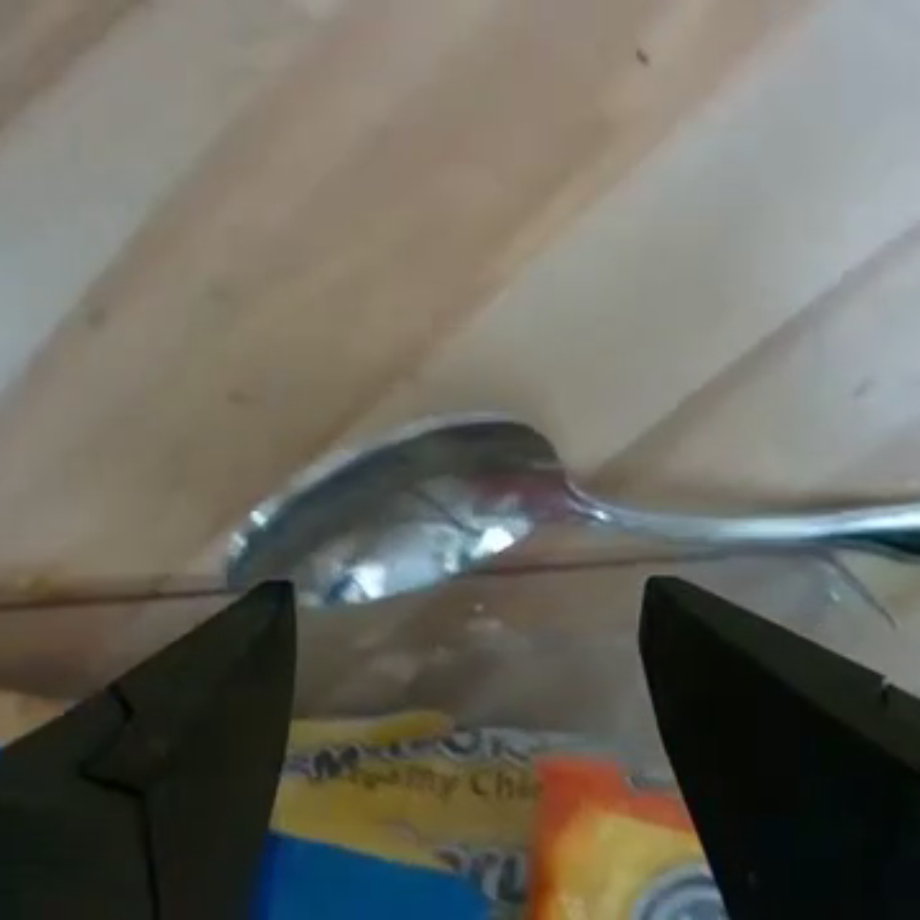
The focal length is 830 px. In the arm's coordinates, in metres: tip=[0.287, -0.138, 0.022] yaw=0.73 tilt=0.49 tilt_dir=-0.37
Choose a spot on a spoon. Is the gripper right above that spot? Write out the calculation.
Spoon: at (410, 507)
Where the gripper would land: (419, 462)
Offset right in the picture ~ -0.002 m
Offset up in the picture ~ -0.009 m
Picture right, in the arm's axes = (cos(yaw), sin(yaw)) = (cos(0.73), sin(0.73)) = (0.745, 0.667)
Picture up, in the arm's axes = (-sin(yaw), cos(yaw)) = (-0.667, 0.745)
Move = offset right * picture right + offset up * picture up = -0.002 * (0.745, 0.667) + (-0.009) * (-0.667, 0.745) = (0.005, -0.008) m
New position = tip + move = (0.287, -0.138) + (0.005, -0.008) = (0.292, -0.146) m
Length of the move = sqrt(0.005**2 + (-0.008)**2) = 0.009 m
Lined up (within 0.02 m)? 0.009 < 0.02, so yes
